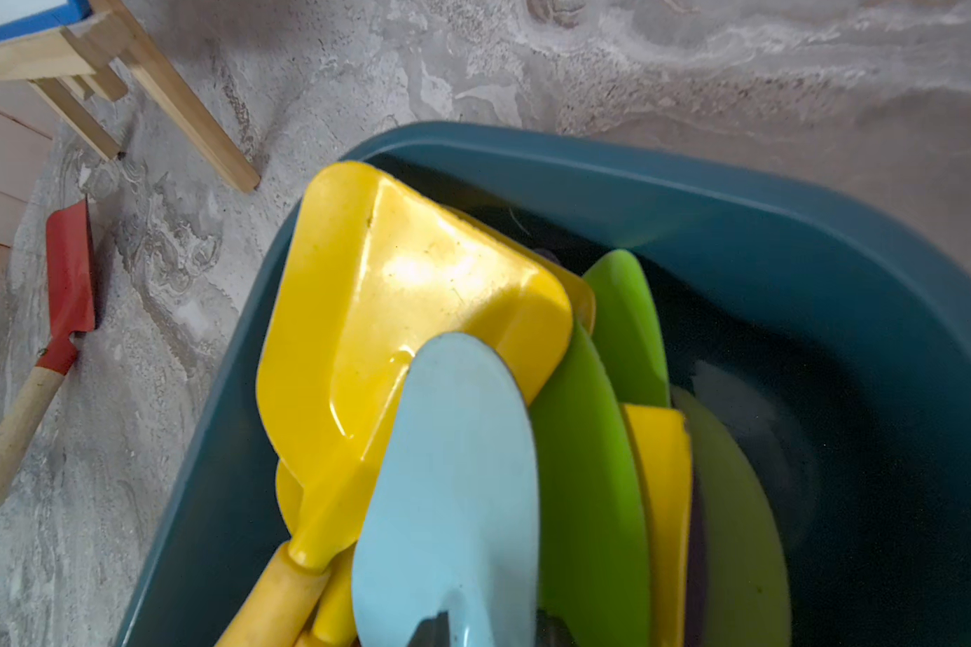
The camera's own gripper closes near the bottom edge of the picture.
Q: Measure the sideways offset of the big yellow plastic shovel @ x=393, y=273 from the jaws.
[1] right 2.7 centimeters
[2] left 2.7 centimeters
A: [2]
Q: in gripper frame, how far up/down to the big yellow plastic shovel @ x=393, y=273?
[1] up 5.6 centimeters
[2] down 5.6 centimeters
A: [1]
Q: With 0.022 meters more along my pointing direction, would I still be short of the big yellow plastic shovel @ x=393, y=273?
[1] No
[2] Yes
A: [2]
